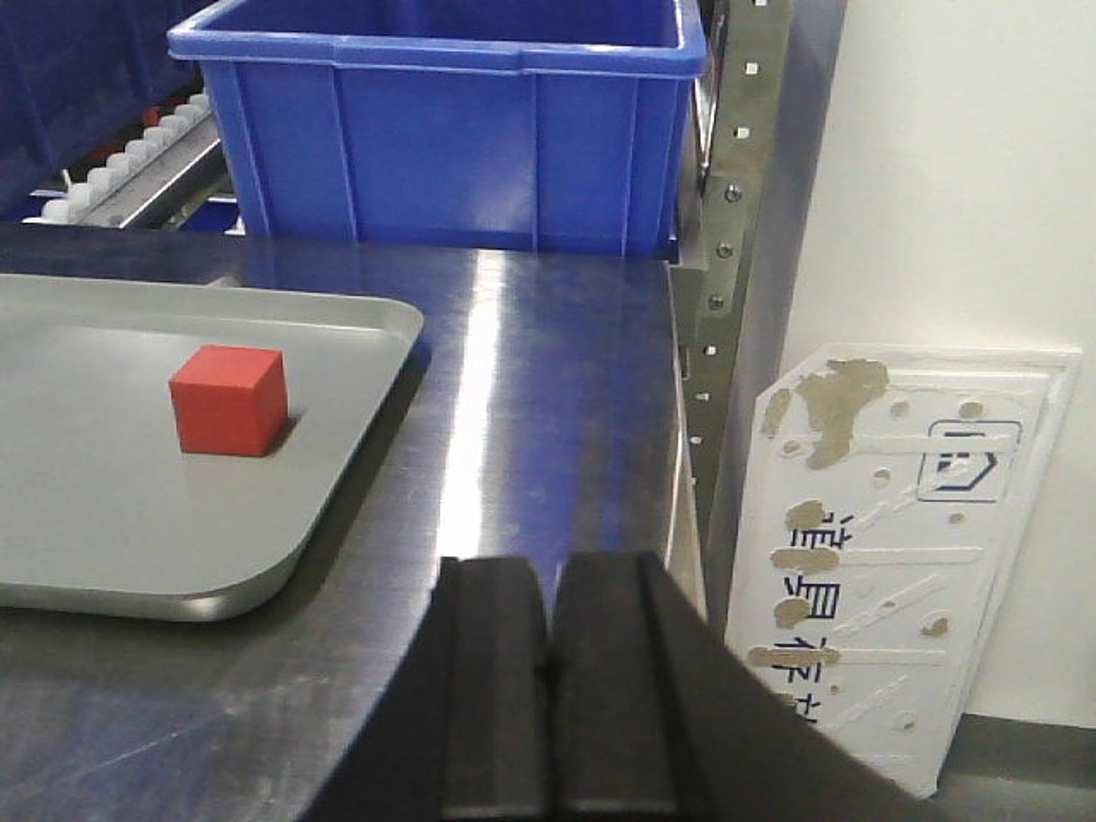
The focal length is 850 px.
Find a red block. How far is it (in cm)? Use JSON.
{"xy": [228, 399], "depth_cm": 35.3}
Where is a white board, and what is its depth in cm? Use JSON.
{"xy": [891, 548], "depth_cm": 97.1}
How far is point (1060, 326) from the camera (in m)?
0.86
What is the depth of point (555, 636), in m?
0.10
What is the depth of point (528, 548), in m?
0.33
